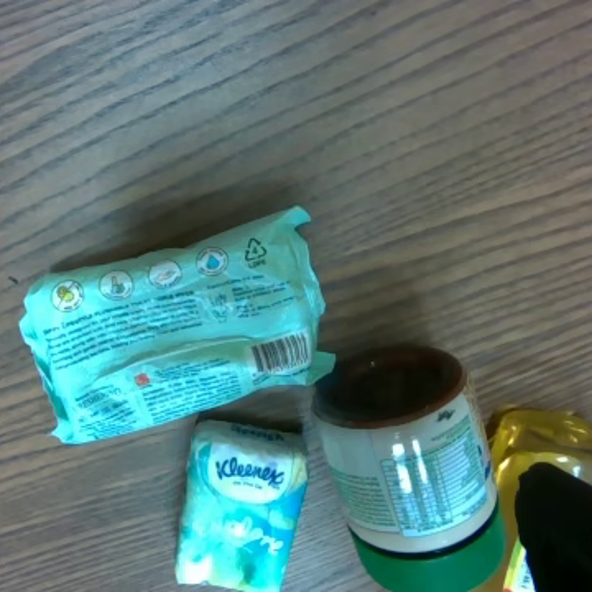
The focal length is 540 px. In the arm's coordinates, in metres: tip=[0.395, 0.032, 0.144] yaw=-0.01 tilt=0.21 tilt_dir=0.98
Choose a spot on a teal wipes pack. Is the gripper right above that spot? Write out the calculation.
Teal wipes pack: at (247, 474)
Where the gripper would land: (228, 300)
Offset right in the image ~ 0.007 m
Offset up in the image ~ -0.077 m
Image right, in the arm's axes = (cos(yaw), sin(yaw)) = (cos(-0.01), sin(-0.01)) = (1.000, -0.010)
Image up, in the arm's axes = (-sin(yaw), cos(yaw)) = (0.010, 1.000)
Move = offset right * image right + offset up * image up = 0.007 * (1.000, -0.010) + (-0.077) * (0.010, 1.000) = (0.006, -0.077) m
Target = tip + move = (0.395, 0.032) + (0.006, -0.077) = (0.401, -0.045) m
Distance to move = sqrt(0.006**2 + (-0.077)**2) = 0.077 m
Lined up (within 0.02 m)? 0.077 >= 0.02, so no
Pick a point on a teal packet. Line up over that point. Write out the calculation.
Teal packet: at (171, 329)
Where the gripper would land: (228, 300)
Offset right in the image ~ -0.024 m
Offset up in the image ~ -0.012 m
Image right, in the arm's axes = (cos(yaw), sin(yaw)) = (cos(-0.01), sin(-0.01)) = (1.000, -0.010)
Image up, in the arm's axes = (-sin(yaw), cos(yaw)) = (0.010, 1.000)
Move = offset right * image right + offset up * image up = -0.024 * (1.000, -0.010) + (-0.012) * (0.010, 1.000) = (-0.024, -0.012) m
Target = tip + move = (0.395, 0.032) + (-0.024, -0.012) = (0.371, 0.020) m
Distance to move = sqrt((-0.024)**2 + (-0.012)**2) = 0.027 m
Lined up already (within 0.02 m)? 0.027 >= 0.02, so no
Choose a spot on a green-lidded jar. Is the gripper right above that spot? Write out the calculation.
Green-lidded jar: at (397, 413)
Where the gripper would land: (228, 300)
Offset right in the image ~ 0.060 m
Offset up in the image ~ -0.035 m
Image right, in the arm's axes = (cos(yaw), sin(yaw)) = (cos(-0.01), sin(-0.01)) = (1.000, -0.010)
Image up, in the arm's axes = (-sin(yaw), cos(yaw)) = (0.010, 1.000)
Move = offset right * image right + offset up * image up = 0.060 * (1.000, -0.010) + (-0.035) * (0.010, 1.000) = (0.060, -0.036) m
Target = tip + move = (0.395, 0.032) + (0.060, -0.036) = (0.455, -0.004) m
Distance to move = sqrt(0.060**2 + (-0.036)**2) = 0.070 m
Lined up (within 0.02 m)? 0.070 >= 0.02, so no
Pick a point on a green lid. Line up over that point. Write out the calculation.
Green lid: at (477, 566)
Where the gripper would land: (228, 300)
Offset right in the image ~ 0.096 m
Offset up in the image ~ -0.100 m
Image right, in the arm's axes = (cos(yaw), sin(yaw)) = (cos(-0.01), sin(-0.01)) = (1.000, -0.010)
Image up, in the arm's axes = (-sin(yaw), cos(yaw)) = (0.010, 1.000)
Move = offset right * image right + offset up * image up = 0.096 * (1.000, -0.010) + (-0.100) * (0.010, 1.000) = (0.095, -0.101) m
Target = tip + move = (0.395, 0.032) + (0.095, -0.101) = (0.490, -0.069) m
Distance to move = sqrt(0.095**2 + (-0.101)**2) = 0.139 m
Lined up already (within 0.02 m)? 0.139 >= 0.02, so no
